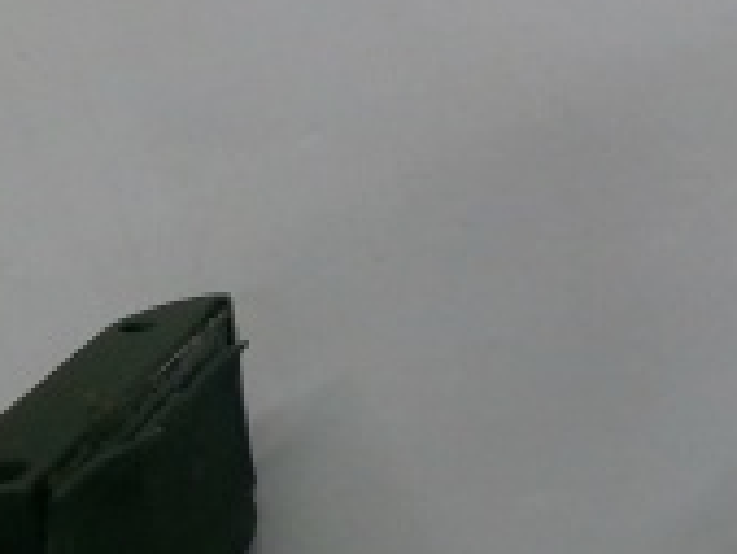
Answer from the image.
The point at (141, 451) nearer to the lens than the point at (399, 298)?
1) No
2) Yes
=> 2
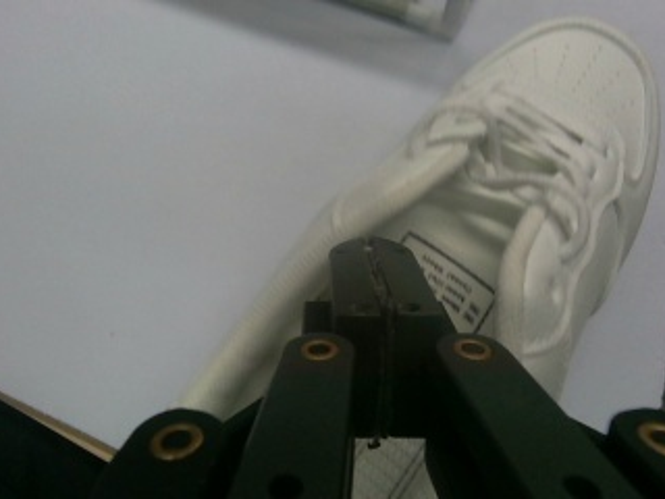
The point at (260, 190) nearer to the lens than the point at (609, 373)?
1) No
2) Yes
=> 1
